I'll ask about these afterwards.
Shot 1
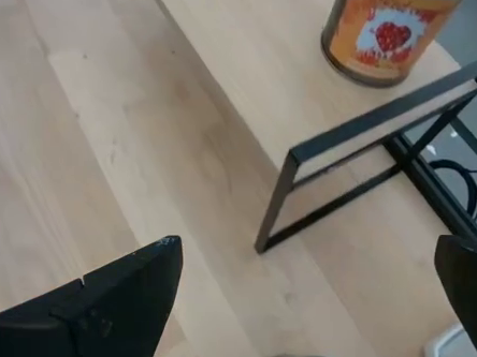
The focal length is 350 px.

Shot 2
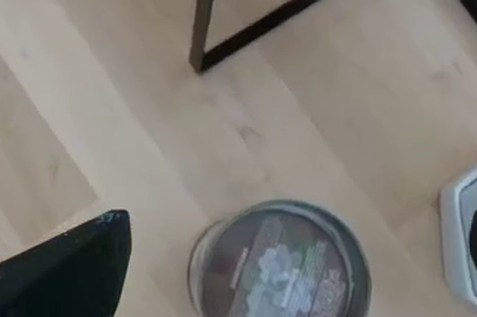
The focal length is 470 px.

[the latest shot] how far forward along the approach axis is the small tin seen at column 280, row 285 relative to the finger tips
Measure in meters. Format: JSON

{"answer_m": 0.078}

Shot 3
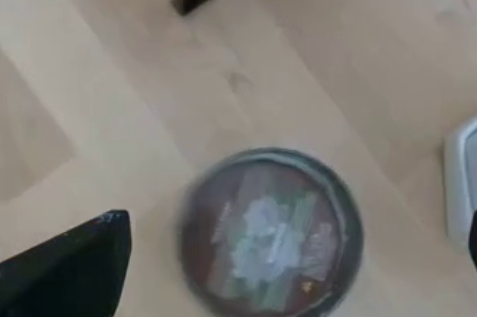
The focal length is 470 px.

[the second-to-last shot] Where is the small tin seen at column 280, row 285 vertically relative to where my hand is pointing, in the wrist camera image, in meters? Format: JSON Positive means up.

{"up_m": -0.075}

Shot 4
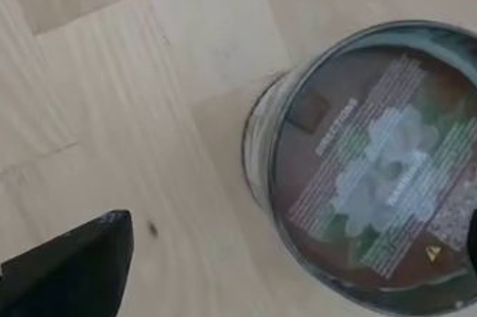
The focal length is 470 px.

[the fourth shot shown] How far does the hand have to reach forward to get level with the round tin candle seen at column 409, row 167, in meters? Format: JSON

{"answer_m": 0.025}

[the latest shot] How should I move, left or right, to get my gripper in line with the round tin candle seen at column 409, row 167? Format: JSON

{"answer": "right"}

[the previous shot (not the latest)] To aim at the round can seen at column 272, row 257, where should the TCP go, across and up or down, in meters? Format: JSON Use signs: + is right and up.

{"right_m": -0.002, "up_m": -0.057}

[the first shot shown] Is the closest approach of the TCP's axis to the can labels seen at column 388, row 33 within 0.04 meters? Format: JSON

{"answer": false}

